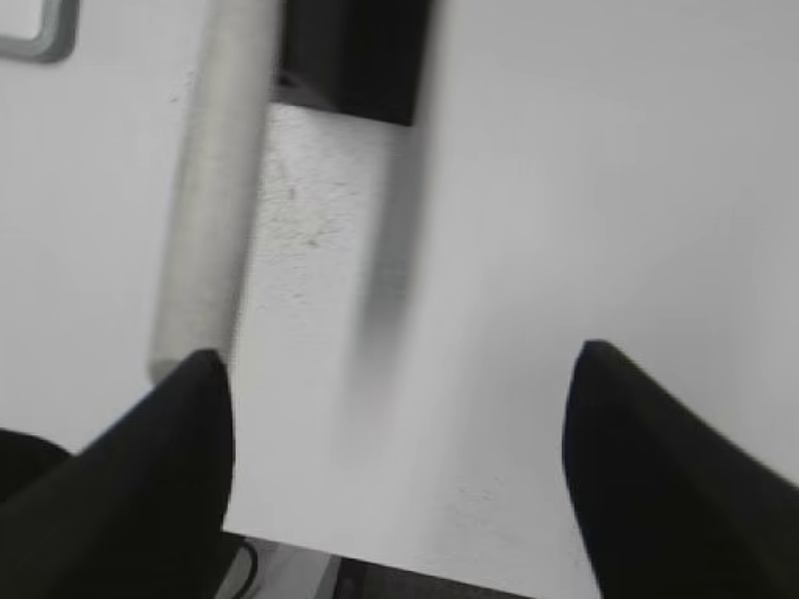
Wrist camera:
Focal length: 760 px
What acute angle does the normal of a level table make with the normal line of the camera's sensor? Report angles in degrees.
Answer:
9 degrees
